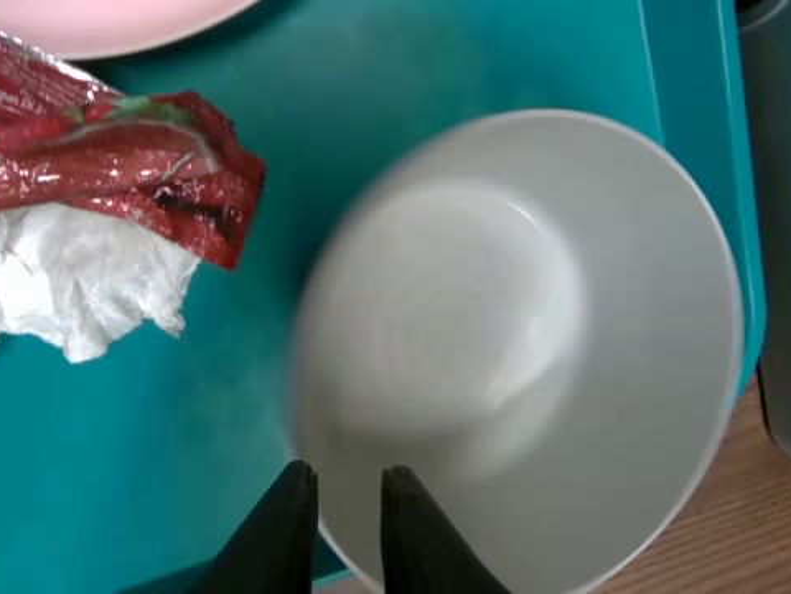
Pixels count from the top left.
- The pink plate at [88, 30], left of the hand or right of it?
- left
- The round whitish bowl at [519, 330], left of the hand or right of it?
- right
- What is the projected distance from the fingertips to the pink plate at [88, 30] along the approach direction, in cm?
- Estimated 7.8 cm.
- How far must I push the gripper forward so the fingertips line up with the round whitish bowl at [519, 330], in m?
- About 0.078 m.
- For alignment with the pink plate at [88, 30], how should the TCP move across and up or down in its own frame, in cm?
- Move 6.5 cm left and 7.4 cm up.
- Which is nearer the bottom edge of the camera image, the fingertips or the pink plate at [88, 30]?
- The fingertips are closer to the bottom edge than the pink plate at [88, 30].
